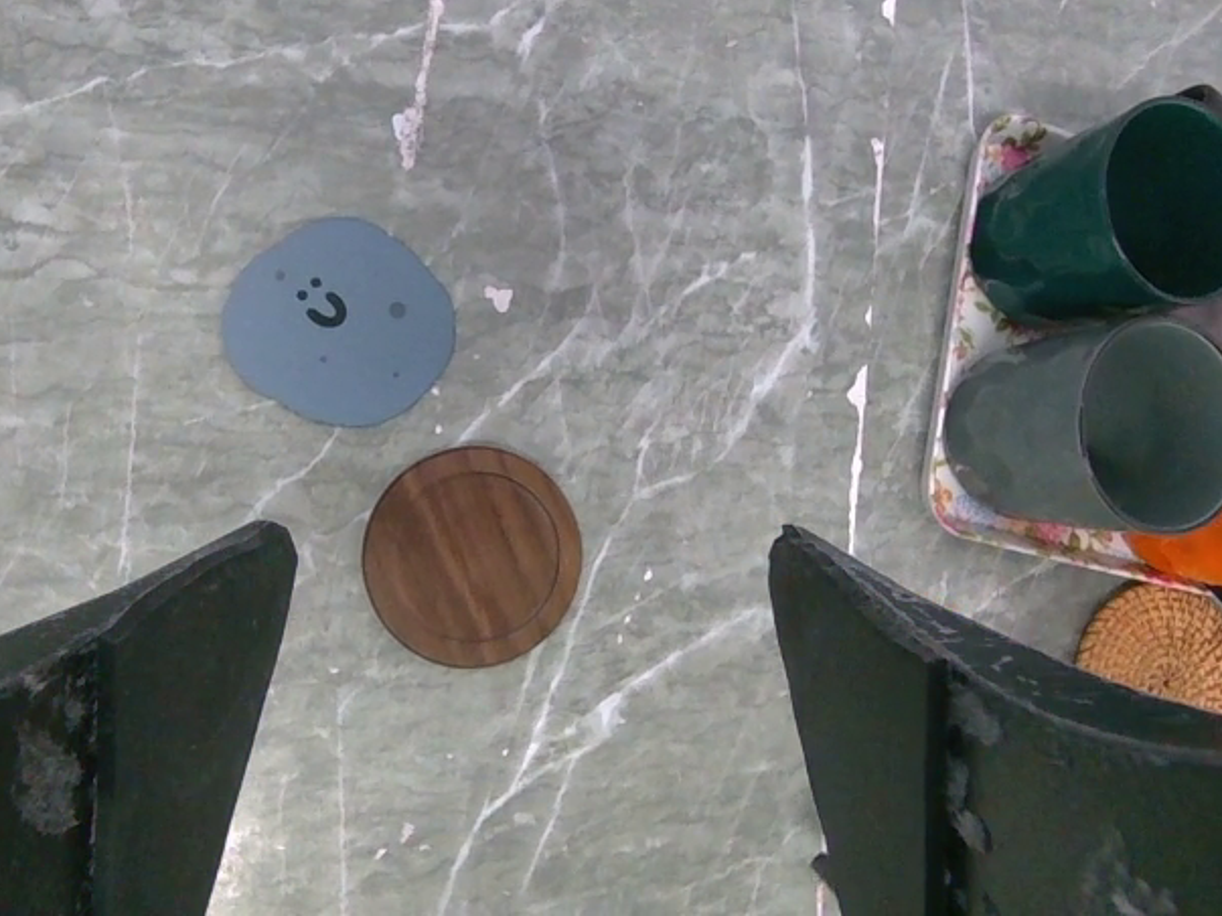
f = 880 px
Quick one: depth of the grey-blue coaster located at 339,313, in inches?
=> It's 14 inches away.
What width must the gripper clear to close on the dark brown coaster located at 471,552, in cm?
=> About 9 centimetres.
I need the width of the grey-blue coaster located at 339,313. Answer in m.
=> It measures about 0.08 metres.
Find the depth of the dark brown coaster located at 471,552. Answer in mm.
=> Somewhere near 359 millimetres.
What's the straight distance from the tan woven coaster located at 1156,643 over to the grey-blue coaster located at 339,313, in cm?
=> Around 44 centimetres, point to point.
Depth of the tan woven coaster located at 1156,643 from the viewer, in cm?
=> Its depth is about 45 centimetres.
